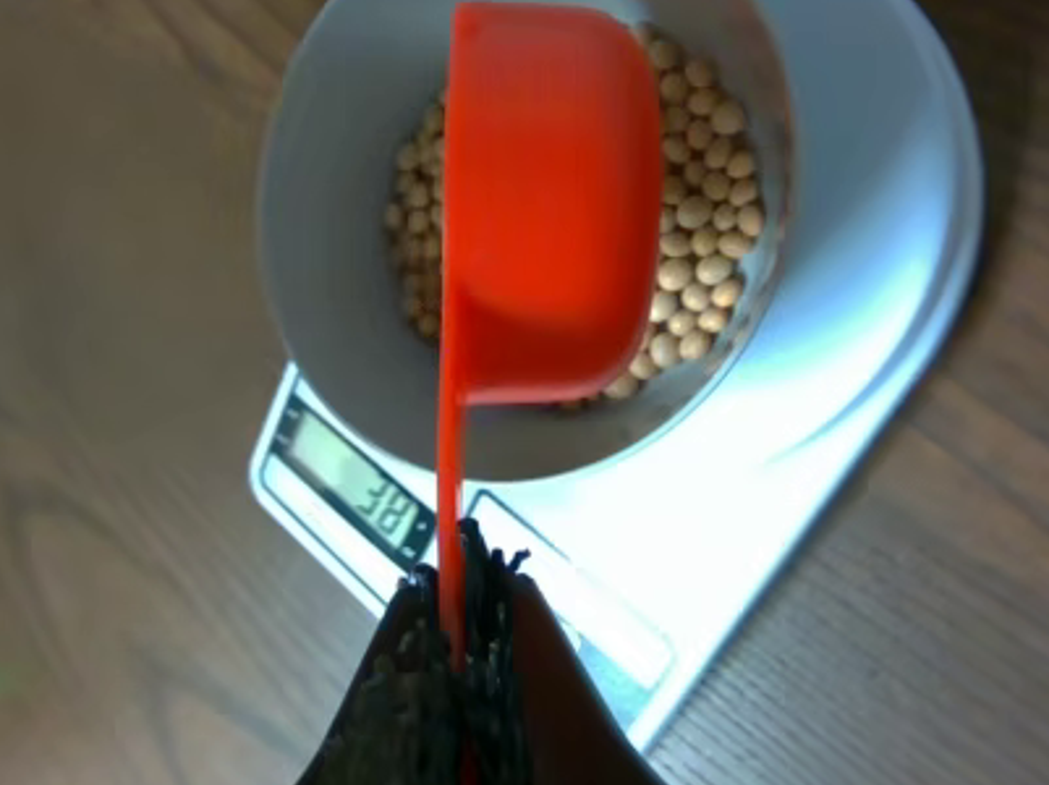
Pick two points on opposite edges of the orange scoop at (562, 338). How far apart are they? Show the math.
Physical size ≈ 2.5 cm
Opposite edges: (442, 335), (639, 340)
Size in the image = sqrt((639 - 442)^2 + (340 - 335)^2) = 197 px
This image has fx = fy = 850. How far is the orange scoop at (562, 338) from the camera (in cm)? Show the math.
Depth = focal length * physical size / size in the image = 850 * 2.5 / 197 = 10.8 cm
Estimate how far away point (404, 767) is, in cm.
6.2
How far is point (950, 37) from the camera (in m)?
0.199
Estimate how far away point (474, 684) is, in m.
0.074
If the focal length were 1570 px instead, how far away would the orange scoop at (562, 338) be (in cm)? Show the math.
Depth = focal length * physical size / size in the image = 1570 * 2.5 / 197 = 19.9 cm
